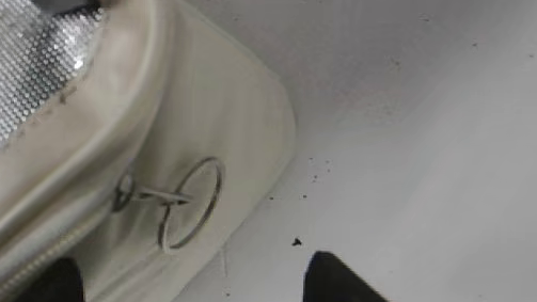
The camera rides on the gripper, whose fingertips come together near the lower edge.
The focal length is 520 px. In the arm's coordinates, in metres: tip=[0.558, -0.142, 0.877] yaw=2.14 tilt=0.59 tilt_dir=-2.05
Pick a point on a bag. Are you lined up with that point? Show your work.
Bag: pixel (107, 133)
Going straight down, the gripper lands at: (260, 271)
Gap right in the picture ≈ -0.014 m
Gap up in the picture ≈ 0.036 m
Picture right, in the arm's axes = (cos(yaw), sin(yaw)) = (cos(2.14), sin(2.14)) = (-0.539, 0.842)
Picture up, in the arm's axes = (-sin(yaw), cos(yaw)) = (-0.842, -0.539)
Move = gap right × picture right + gap up × picture up = -0.014 × (-0.539, 0.842) + 0.036 × (-0.842, -0.539) = (-0.023, -0.031) m
Target = tip + move = (0.558, -0.142) + (-0.023, -0.031) = (0.535, -0.173) m
Distance to move = √((-0.023)² + (-0.031)²) = 0.039 m
Lined up (within 0.02 m)? 0.039 ≥ 0.02, so no
